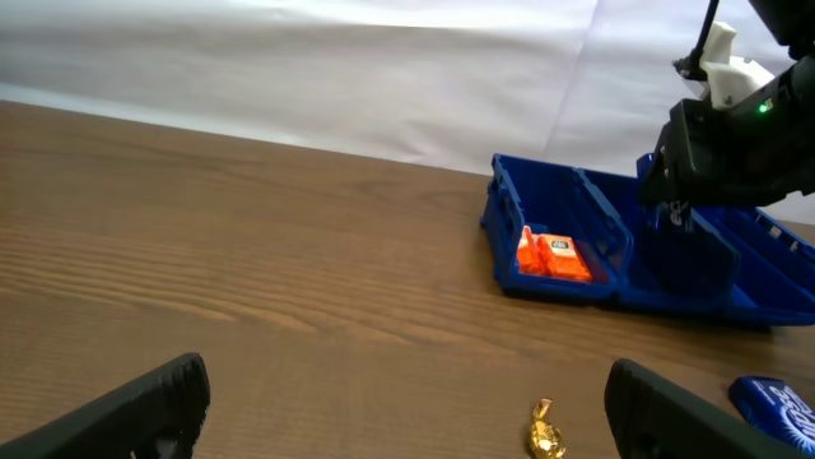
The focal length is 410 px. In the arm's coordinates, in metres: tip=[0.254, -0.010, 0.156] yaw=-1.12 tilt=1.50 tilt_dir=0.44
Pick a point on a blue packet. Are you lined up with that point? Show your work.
Blue packet: at (773, 409)
Going straight down, the gripper lands: below the image
Error right in the image ~ 0.281 m
Error up in the image ~ 0.134 m
Image right, in the arm's axes = (cos(yaw), sin(yaw)) = (cos(-1.12), sin(-1.12)) = (0.436, -0.900)
Image up, in the arm's axes = (-sin(yaw), cos(yaw)) = (0.900, 0.436)
Move = error right * image right + error up * image up = 0.281 * (0.436, -0.900) + 0.134 * (0.900, 0.436) = (0.243, -0.194) m
New position = tip + move = (0.254, -0.010) + (0.243, -0.194) = (0.497, -0.204) m
Length of the move = sqrt(0.243**2 + (-0.194)**2) = 0.311 m
Lined up (within 0.02 m)? 0.311 >= 0.02, so no
